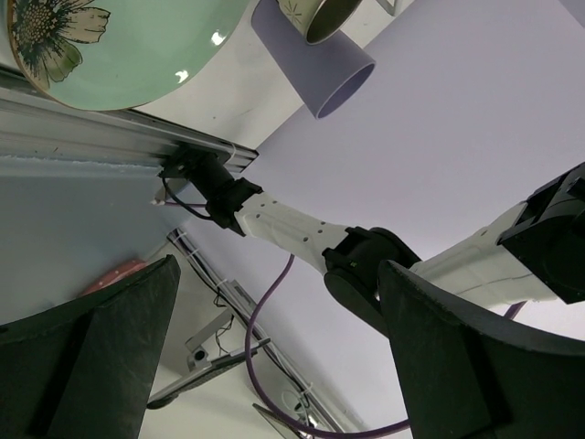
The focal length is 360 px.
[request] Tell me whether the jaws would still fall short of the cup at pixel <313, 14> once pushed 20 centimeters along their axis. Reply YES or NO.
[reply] YES
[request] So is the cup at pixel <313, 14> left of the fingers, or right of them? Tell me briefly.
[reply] Right, no doubt.
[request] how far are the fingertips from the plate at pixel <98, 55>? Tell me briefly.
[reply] Something like 23.7 centimeters.
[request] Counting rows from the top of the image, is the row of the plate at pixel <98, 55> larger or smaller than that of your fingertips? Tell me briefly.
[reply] The row number is smaller for the plate at pixel <98, 55>.
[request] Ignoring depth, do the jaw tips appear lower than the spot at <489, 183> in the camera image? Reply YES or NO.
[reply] YES.
